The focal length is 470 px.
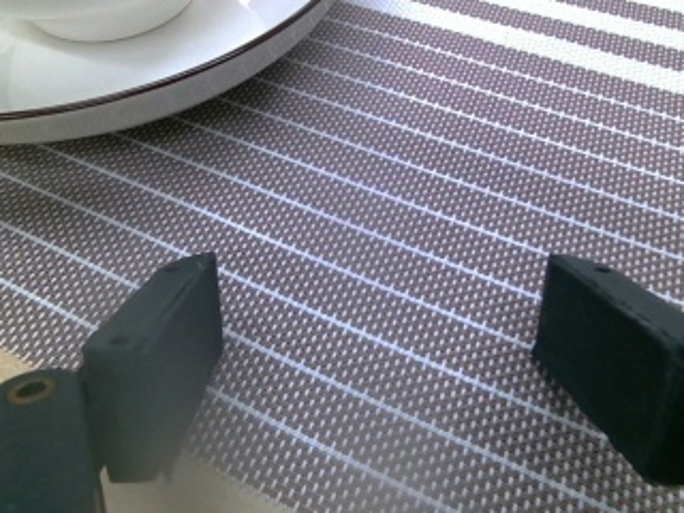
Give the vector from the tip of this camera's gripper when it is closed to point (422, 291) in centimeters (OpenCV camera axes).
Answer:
(1.1, 0.2, 0.0)

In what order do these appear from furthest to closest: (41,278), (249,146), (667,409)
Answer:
(249,146)
(41,278)
(667,409)

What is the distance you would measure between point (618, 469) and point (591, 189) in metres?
0.07

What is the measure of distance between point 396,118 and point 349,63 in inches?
1.14

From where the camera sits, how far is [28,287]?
11.3 cm

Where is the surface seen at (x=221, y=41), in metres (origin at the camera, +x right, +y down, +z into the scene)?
(-0.039, -0.069, 0.149)

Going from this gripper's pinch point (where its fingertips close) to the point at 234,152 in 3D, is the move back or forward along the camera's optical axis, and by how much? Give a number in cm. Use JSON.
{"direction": "forward", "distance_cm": 2.1}

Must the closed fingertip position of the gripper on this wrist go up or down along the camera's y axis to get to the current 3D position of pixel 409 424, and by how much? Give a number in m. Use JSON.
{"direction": "down", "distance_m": 0.029}

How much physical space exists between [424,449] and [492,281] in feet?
0.14

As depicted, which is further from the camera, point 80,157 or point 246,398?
point 80,157

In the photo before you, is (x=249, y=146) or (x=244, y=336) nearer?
(x=244, y=336)

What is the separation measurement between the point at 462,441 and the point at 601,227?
68 millimetres

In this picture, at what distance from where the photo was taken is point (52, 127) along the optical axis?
0.332ft

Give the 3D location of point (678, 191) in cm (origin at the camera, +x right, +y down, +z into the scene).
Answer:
(9.3, -1.8, 12.8)

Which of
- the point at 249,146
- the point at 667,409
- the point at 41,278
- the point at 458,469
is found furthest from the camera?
the point at 249,146

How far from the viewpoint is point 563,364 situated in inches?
3.41

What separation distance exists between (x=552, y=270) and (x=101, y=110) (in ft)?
0.32

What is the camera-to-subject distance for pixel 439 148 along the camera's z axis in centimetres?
13.5

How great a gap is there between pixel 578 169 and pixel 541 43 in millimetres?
55

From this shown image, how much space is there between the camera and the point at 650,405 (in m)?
0.07

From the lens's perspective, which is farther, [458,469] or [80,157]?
[80,157]

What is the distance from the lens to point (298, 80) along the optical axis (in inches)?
5.85

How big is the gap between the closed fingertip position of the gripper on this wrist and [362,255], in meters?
0.009

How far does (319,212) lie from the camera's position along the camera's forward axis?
0.12m

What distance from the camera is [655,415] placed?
0.07 m

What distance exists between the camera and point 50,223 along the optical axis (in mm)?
122

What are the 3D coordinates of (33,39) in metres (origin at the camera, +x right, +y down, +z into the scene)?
(-0.100, -0.070, 0.148)
